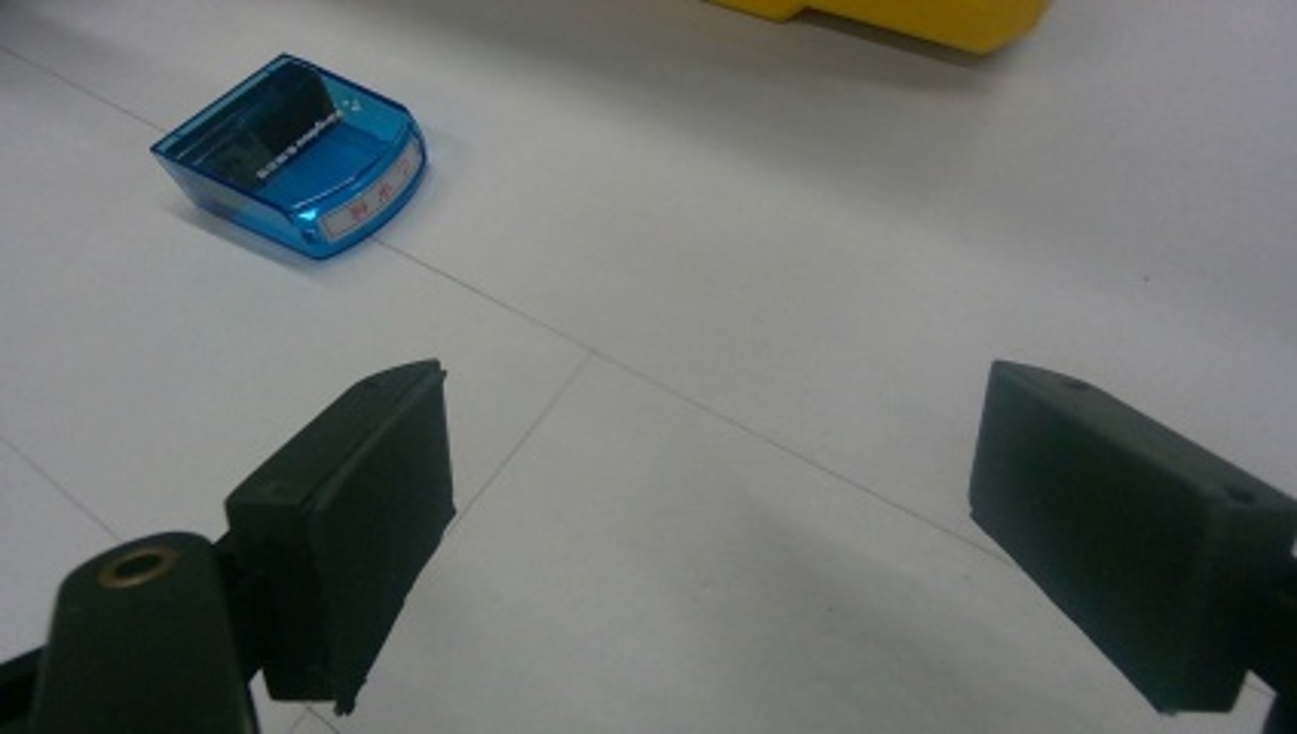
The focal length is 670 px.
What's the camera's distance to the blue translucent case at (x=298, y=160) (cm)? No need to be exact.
Somewhere near 19cm.

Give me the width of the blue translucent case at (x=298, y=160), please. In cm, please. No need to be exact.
Around 6cm across.

